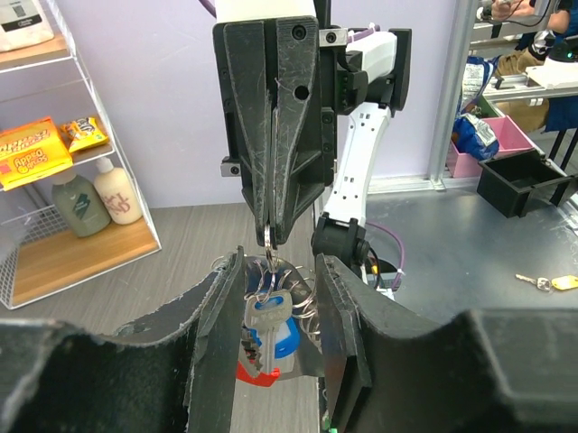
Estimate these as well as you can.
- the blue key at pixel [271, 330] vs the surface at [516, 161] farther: surface at [516, 161]
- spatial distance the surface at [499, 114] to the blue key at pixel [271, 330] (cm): 104.1
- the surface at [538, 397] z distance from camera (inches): 1.2
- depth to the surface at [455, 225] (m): 0.732
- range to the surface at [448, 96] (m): 0.718
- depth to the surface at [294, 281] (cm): 17.1
